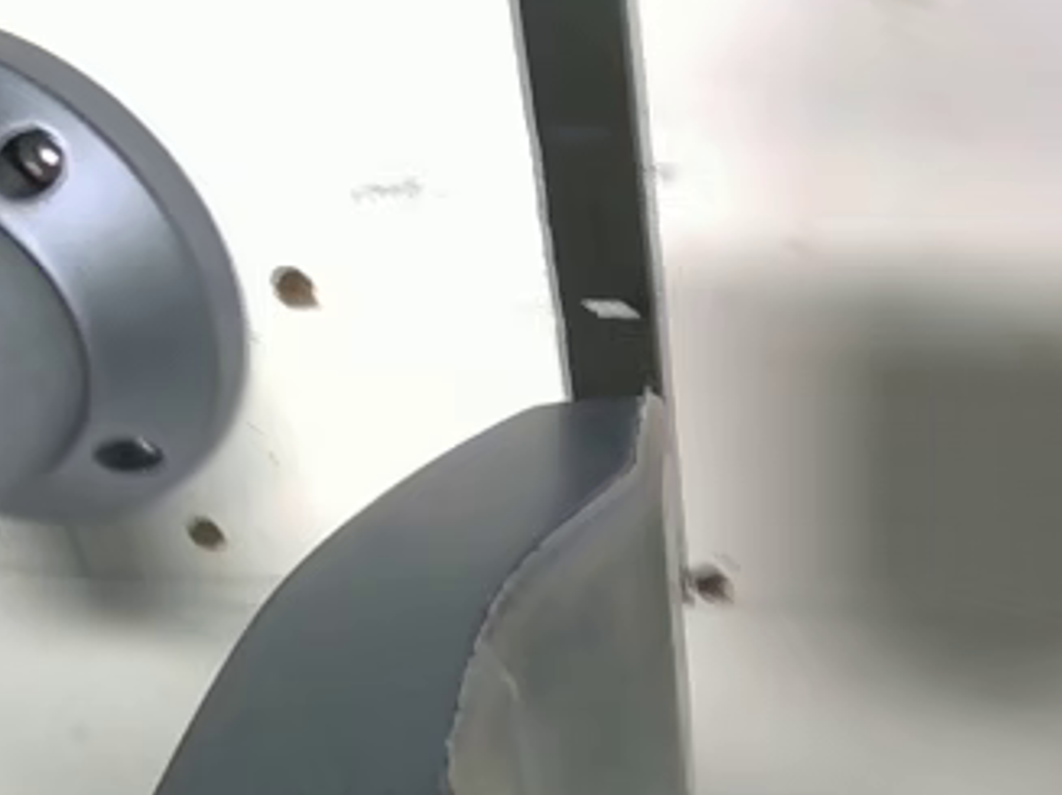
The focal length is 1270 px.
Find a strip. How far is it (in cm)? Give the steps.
Pixel: (582, 173)
Edge pixels: (529, 116), (641, 102)
Size in the image = √((641 - 529)² + (116 - 102)²) = 113 px
Physical size ≈ 2.0 cm
Distance from the camera = focal length · physical size / size in the image = 1270 · 2.0 / 113 = 22.5 cm
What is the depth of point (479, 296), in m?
0.24
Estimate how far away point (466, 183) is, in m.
0.23
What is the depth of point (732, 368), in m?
0.24
